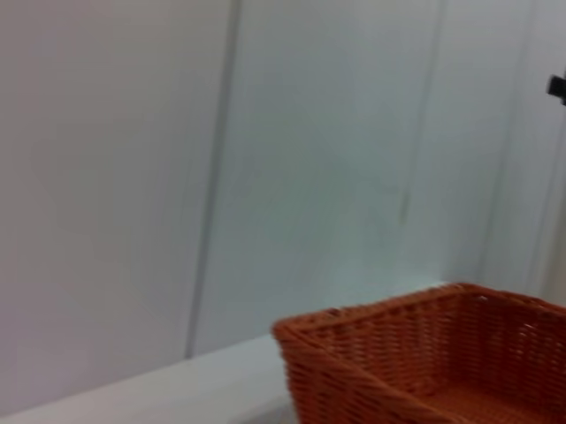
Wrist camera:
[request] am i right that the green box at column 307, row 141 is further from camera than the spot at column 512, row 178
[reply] I can't answer that: there isn't a green box in the photo.
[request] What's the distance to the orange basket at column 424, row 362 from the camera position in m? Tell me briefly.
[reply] Looks like 0.535 metres.
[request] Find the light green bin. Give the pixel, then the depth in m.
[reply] I can't find the light green bin in this picture.
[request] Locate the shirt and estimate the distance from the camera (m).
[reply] No shirt in view, so I can't say.
